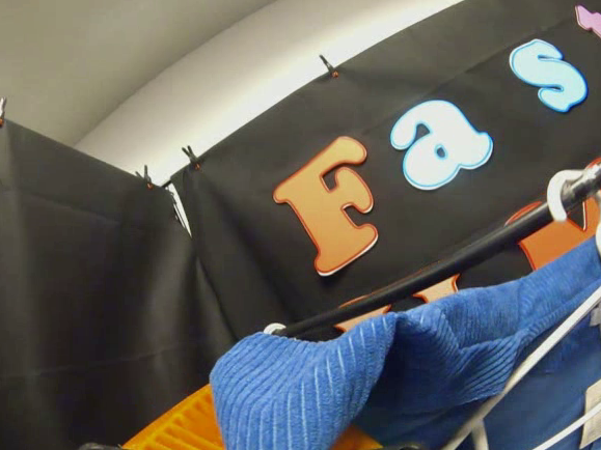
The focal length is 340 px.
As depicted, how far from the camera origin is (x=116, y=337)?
52.6 centimetres

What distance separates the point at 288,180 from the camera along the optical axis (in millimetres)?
890

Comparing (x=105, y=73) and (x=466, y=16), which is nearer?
(x=466, y=16)

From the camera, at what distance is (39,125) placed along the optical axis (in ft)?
5.737

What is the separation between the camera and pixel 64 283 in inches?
19.28

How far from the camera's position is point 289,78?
5.419 ft

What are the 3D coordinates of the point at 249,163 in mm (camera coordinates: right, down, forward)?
(-150, -210, 967)

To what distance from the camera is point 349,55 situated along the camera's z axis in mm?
891

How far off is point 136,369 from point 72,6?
2.137m

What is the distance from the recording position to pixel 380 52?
84.5 cm

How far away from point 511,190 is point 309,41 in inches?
61.65

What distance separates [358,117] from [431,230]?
1.272ft

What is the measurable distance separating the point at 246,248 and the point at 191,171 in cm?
38.6

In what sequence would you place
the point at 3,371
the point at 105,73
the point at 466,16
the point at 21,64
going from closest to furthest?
the point at 3,371 → the point at 466,16 → the point at 21,64 → the point at 105,73

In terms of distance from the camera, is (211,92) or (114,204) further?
(211,92)

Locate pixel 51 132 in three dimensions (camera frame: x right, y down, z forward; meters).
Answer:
(-1.834, -0.777, 1.867)

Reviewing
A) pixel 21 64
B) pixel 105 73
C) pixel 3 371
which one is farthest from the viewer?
pixel 105 73

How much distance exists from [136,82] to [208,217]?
175.5 centimetres

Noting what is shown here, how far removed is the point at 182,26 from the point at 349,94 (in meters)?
1.690

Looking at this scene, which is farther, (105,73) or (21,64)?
(105,73)

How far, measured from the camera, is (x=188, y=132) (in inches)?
71.85

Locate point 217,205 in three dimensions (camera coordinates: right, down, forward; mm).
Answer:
(-252, -66, 983)

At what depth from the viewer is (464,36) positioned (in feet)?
2.399
